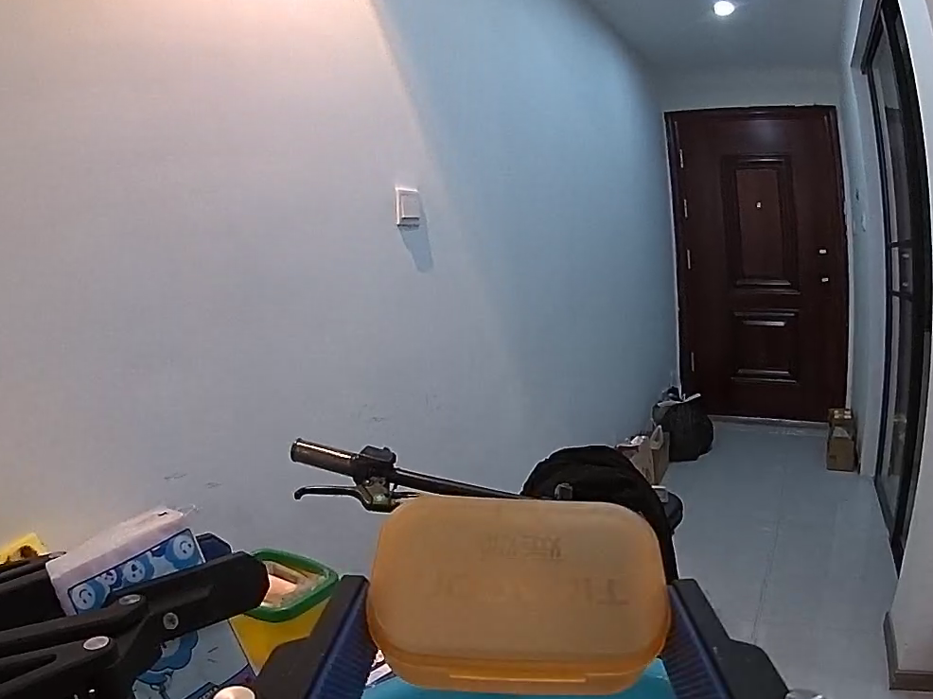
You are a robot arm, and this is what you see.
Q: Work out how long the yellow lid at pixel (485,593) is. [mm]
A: 61 mm.
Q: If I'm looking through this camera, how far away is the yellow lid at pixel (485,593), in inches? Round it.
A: About 5 in from the camera.
